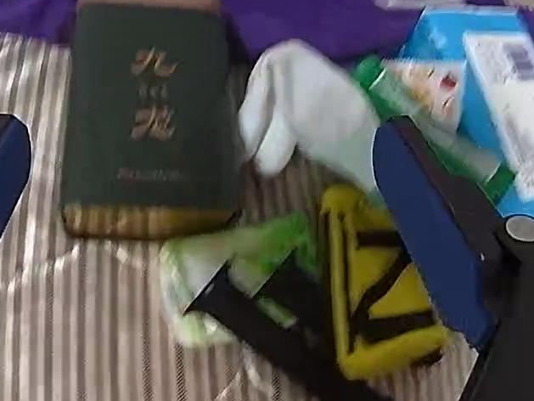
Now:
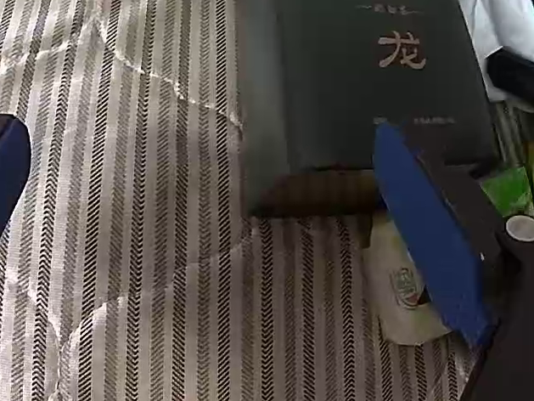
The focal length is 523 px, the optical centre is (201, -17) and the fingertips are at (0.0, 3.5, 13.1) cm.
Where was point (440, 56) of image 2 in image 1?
[187, 127]
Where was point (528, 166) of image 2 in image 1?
[316, 212]
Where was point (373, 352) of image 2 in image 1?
[168, 350]
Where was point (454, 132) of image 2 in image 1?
[189, 185]
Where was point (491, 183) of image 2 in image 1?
[259, 230]
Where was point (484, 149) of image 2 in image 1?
[227, 201]
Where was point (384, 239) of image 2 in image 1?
[163, 262]
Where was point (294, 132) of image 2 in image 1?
[64, 185]
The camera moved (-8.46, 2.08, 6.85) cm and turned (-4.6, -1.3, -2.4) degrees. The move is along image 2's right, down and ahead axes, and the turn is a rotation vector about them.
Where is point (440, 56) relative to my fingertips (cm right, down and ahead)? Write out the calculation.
Match in image 1: (187, 127)
Lens distortion: too large to triangulate
Estimated depth ≈ 16.5 cm
Right of the camera ≈ 8.2 cm
Down from the camera ≈ 2.5 cm
Offset = (right, down, depth) − fingertips = (8.2, 2.5, 16.5) − (0.0, 3.5, 13.1) = (8.2, -1.0, 3.4) cm
Would closing now pinch that exact spot? no
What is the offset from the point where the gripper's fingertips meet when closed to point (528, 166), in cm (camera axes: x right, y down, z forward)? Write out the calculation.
Match in image 1: (316, 212)
Lens distortion: too large to triangulate
Estimated depth ≈ 19.0 cm
Right of the camera ≈ 14.6 cm
Down from the camera ≈ 8.2 cm
Offset = (right, down, depth) − fingertips = (14.6, 8.2, 19.0) − (0.0, 3.5, 13.1) = (14.6, 4.7, 5.9) cm
Would closing now pinch that exact spot? no
